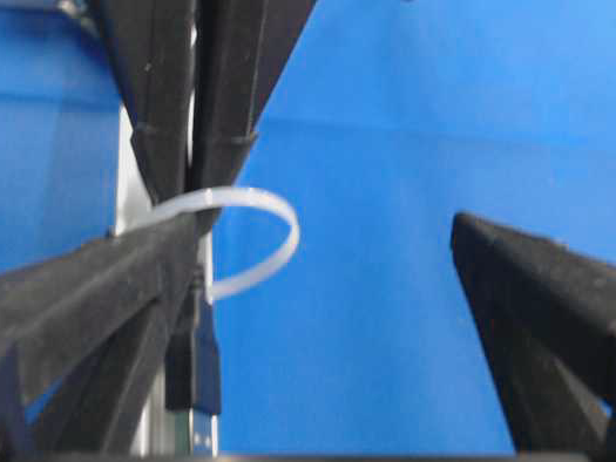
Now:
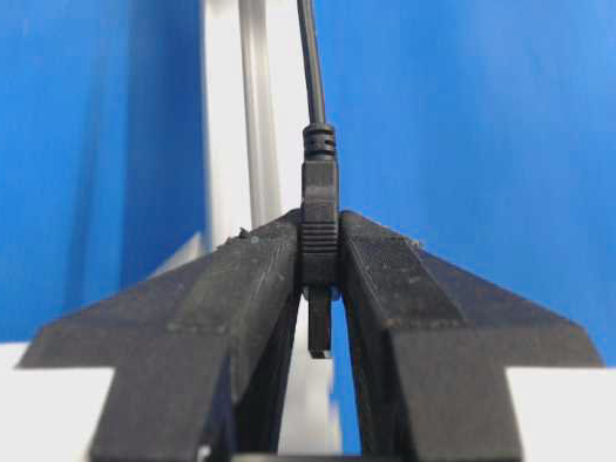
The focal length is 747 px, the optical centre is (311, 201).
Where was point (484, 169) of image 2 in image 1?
out of view
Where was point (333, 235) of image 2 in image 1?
moved
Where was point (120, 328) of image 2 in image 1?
on the gripper
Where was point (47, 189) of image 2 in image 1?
out of view
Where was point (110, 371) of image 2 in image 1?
out of view
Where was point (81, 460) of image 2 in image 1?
out of view
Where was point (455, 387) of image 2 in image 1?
on the gripper
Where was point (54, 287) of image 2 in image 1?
out of view
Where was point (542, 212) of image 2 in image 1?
out of view
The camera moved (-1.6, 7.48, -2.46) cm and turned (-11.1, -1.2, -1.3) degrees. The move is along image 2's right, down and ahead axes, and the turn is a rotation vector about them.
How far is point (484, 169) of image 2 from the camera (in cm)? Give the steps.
In image 1: out of view, so can't triangulate
Depth by eye ≈ 25.4 cm
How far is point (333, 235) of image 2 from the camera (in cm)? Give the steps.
In image 1: it moved, so can't triangulate
Depth by eye ≈ 14.1 cm
